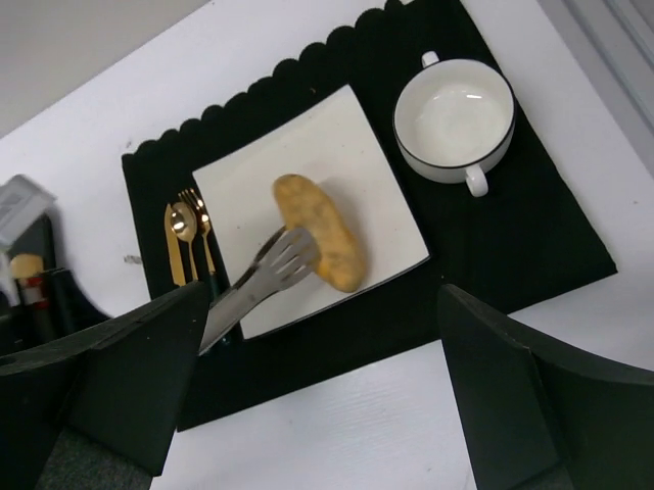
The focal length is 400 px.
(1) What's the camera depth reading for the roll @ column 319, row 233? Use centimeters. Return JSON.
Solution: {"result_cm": 38.5}
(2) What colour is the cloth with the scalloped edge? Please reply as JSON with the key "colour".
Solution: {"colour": "black"}
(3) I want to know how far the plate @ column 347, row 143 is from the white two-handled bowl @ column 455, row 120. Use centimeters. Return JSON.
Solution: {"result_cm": 11.0}
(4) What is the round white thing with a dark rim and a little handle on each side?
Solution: It is a two-handled bowl or soup cup.
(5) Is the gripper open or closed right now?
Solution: It looks open.
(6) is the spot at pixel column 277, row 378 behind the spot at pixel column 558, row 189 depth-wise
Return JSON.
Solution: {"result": true}
